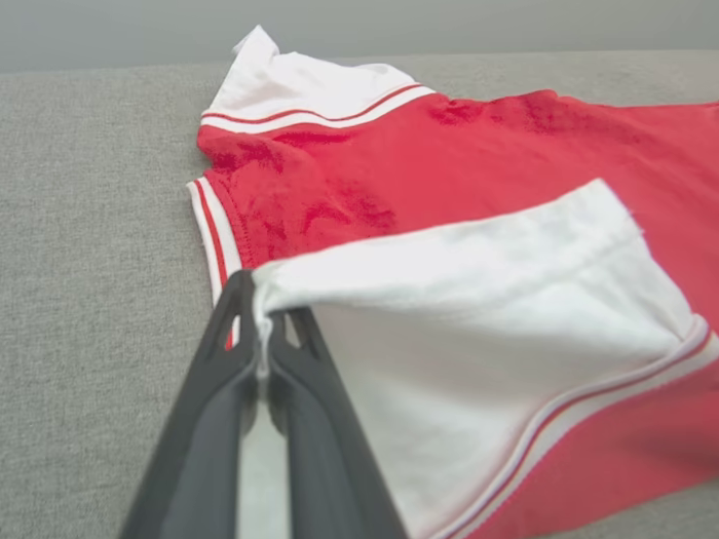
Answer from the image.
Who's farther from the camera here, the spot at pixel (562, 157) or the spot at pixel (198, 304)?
the spot at pixel (562, 157)
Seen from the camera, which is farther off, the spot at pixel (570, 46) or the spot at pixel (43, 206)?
the spot at pixel (570, 46)
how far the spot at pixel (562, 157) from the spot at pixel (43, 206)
12.1 inches
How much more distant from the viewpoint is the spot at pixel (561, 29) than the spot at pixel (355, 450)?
25.2 inches
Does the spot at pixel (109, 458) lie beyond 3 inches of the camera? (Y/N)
Y
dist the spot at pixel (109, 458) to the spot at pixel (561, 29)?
29.4 inches
